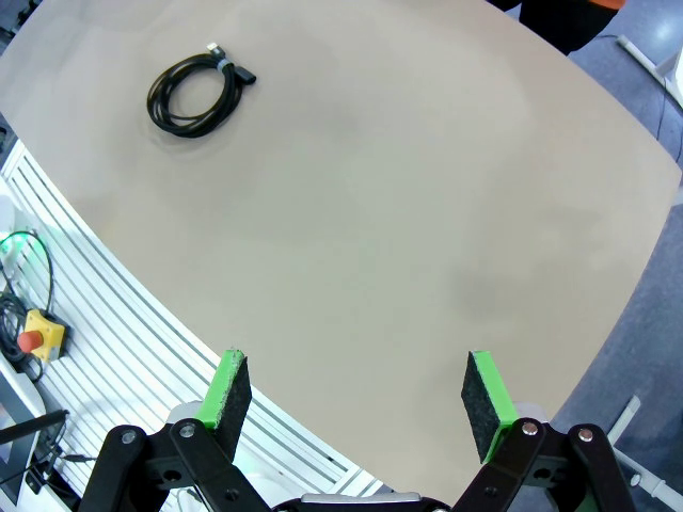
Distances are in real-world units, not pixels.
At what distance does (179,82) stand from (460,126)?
374 millimetres

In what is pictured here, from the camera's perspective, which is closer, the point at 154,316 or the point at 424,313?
the point at 424,313

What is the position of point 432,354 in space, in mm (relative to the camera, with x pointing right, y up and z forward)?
(100, -101, 417)

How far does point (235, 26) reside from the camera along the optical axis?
18.12 inches

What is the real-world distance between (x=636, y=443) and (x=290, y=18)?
1.86 m

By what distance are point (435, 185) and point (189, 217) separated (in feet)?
0.97

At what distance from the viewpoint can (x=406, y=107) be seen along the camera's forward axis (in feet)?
1.43

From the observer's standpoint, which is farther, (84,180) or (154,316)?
(154,316)

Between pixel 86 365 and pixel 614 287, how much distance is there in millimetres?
860

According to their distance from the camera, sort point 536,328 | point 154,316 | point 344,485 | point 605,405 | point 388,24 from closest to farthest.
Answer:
point 536,328 < point 388,24 < point 344,485 < point 154,316 < point 605,405

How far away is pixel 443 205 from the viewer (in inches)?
16.74

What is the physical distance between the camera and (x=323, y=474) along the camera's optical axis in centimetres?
55.8

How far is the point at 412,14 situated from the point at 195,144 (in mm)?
336

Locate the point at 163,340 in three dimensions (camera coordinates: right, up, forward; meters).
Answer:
(-0.297, -0.127, 0.588)

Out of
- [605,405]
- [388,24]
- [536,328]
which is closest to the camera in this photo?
[536,328]

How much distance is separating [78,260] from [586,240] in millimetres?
821

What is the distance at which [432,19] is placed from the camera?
17.33 inches

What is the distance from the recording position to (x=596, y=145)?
0.41m

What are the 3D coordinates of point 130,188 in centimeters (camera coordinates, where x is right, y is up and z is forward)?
(-28.1, 10.0, 45.5)

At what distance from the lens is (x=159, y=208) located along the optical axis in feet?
1.48

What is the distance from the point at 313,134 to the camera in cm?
44.1

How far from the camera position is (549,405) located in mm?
400
